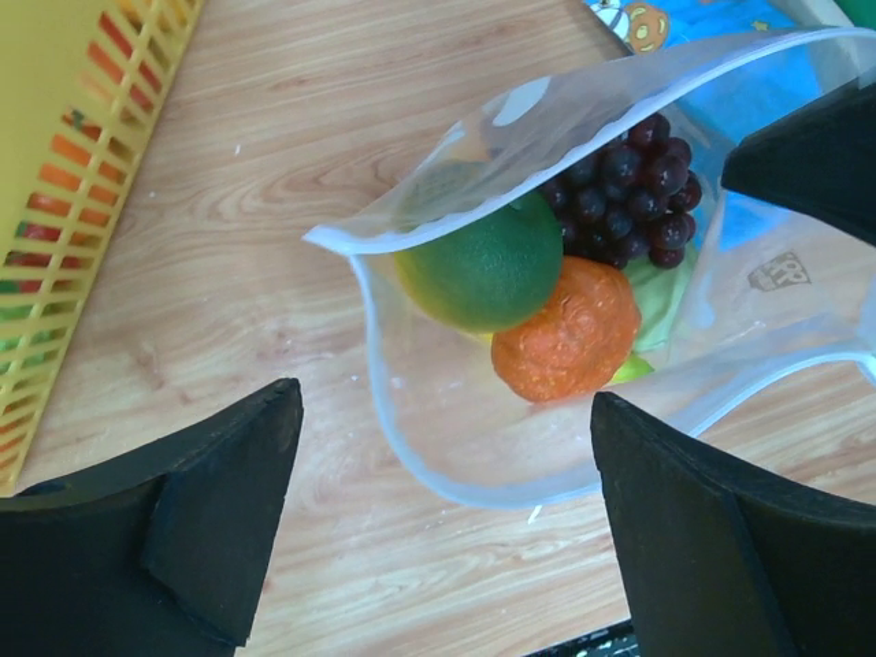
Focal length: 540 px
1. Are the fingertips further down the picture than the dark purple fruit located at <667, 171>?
Yes.
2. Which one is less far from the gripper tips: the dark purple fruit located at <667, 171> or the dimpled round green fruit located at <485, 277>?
The dimpled round green fruit.
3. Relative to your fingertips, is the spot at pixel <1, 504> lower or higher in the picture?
Lower.
